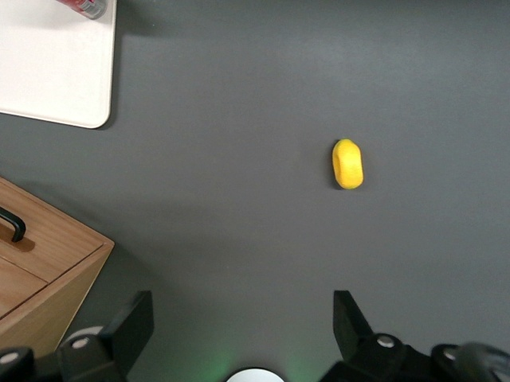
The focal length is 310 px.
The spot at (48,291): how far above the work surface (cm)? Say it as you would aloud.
seventeen centimetres
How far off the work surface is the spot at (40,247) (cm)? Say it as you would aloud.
eleven centimetres
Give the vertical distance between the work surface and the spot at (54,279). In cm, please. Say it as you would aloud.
fifteen centimetres
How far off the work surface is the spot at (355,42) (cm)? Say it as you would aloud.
zero centimetres
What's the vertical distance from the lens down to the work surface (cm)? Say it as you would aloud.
fifty-four centimetres
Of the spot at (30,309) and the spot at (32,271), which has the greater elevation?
the spot at (30,309)
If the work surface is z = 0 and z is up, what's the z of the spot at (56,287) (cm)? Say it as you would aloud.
sixteen centimetres
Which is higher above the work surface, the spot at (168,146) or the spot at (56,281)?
the spot at (56,281)
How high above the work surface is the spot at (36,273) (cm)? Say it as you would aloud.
fifteen centimetres
